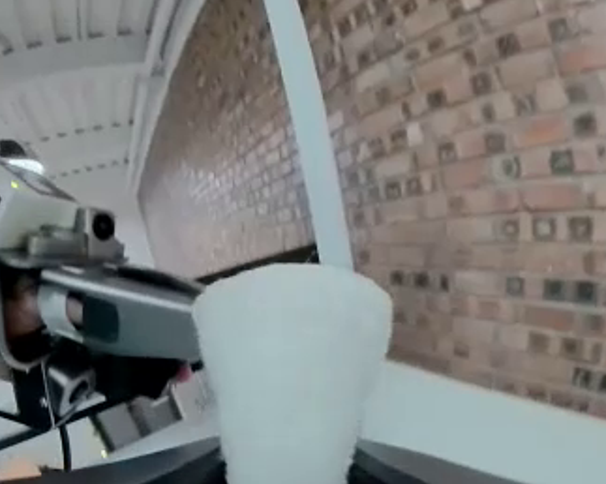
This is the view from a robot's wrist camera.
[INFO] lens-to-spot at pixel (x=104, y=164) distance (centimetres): 381
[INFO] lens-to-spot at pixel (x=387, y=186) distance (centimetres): 76
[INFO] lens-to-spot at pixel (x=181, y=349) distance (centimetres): 11
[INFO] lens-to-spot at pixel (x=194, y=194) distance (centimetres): 204
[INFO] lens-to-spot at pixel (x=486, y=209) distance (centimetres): 56
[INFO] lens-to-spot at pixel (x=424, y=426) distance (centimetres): 32
